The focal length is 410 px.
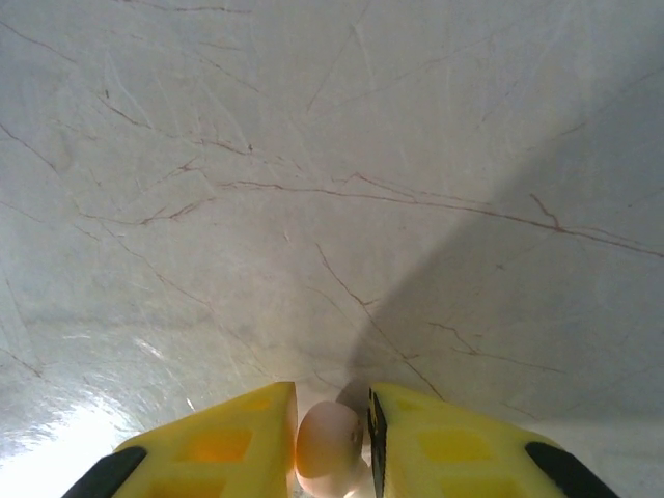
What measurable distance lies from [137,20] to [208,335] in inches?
2.85

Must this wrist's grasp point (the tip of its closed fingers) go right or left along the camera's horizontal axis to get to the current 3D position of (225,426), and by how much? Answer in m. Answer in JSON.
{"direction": "left", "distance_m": 0.019}

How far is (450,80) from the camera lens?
0.232 feet

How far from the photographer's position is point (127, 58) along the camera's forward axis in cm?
8.8

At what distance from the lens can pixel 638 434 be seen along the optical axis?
7.8cm

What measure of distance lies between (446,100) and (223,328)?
0.071 meters

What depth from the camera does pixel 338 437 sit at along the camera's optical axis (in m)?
0.088

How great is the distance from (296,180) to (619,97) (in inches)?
2.26

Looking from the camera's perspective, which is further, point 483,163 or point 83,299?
point 83,299

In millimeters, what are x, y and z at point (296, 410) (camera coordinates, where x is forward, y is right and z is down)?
(88, -7, 35)

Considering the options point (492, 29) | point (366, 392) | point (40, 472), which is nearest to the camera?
point (492, 29)

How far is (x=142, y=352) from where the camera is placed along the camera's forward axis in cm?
11.0

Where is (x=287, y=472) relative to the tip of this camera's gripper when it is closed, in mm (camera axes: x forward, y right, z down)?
(-15, -9, 8)

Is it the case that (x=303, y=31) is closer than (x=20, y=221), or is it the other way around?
(x=303, y=31)

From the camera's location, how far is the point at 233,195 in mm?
89

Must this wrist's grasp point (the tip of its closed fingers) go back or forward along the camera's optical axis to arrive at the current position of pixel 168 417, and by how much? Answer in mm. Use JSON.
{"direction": "forward", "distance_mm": 22}

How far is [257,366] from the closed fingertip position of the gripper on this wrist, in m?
0.021

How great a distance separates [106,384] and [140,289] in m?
0.036

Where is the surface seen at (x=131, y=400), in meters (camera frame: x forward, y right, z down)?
(0.117, -0.057, 0.044)

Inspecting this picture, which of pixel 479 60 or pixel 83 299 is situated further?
pixel 83 299

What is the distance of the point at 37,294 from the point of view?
0.116 meters

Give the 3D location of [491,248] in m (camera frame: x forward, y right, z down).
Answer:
(0.076, 0.031, 0.000)

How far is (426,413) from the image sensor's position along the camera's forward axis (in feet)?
0.242

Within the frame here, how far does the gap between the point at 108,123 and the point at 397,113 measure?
66mm

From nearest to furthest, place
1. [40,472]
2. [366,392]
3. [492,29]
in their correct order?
1. [492,29]
2. [366,392]
3. [40,472]

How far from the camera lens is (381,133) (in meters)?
0.076
